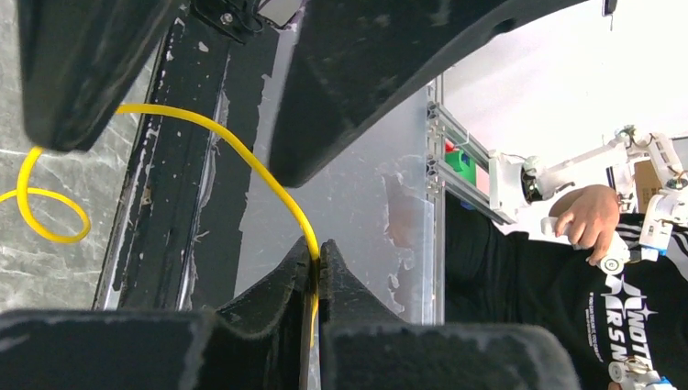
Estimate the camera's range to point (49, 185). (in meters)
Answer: 0.286 m, roughly.
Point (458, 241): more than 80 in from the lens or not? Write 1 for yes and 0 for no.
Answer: 0
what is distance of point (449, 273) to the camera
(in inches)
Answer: Around 37.9 in.
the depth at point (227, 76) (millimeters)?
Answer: I'd say 420 mm.
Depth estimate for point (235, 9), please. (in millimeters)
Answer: Estimated at 428 mm.
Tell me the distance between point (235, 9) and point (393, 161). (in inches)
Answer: About 13.6 in apart.
